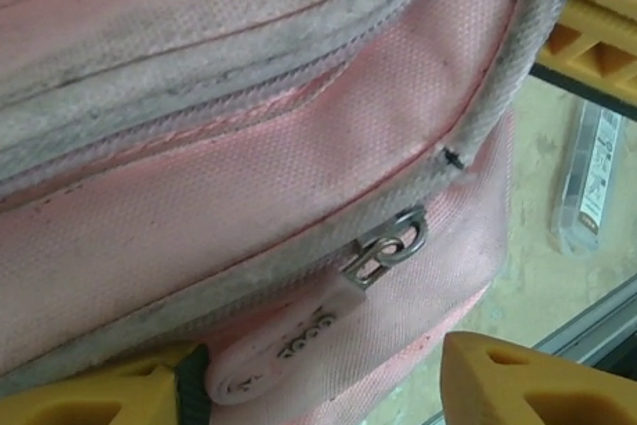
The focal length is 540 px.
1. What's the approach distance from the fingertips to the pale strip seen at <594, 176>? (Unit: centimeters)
27.7 cm
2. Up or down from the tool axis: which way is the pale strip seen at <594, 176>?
Down
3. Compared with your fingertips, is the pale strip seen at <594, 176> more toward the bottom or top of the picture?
Top
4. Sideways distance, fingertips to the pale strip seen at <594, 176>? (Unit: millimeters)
Right 194 mm
